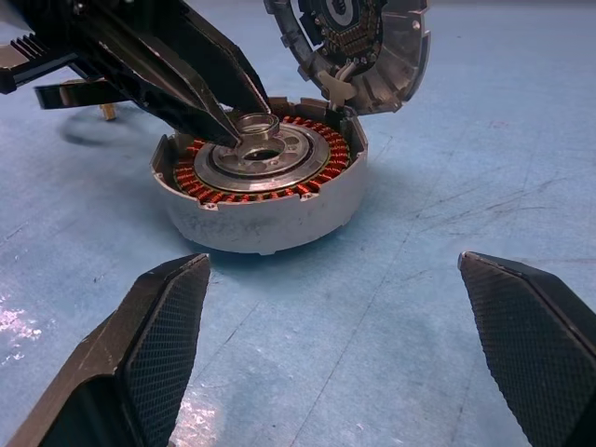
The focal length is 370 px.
The motor housing near x=271, y=222 lies at roughly one hundred forty-three millimetres from the camera.
Measured from the camera, the spoked rotor near x=278, y=161 is one hundred sixty-three millimetres away.
In camera coordinates, the spot at x=66, y=93 has a depth of two hundred forty-six millimetres.
In this image, the depth of the spot at x=72, y=336 is roughly one hundred forty-two millimetres.
The actual distance between the spot at x=330, y=308 and the spoked rotor near x=278, y=161 is close to sixty-seven millimetres.
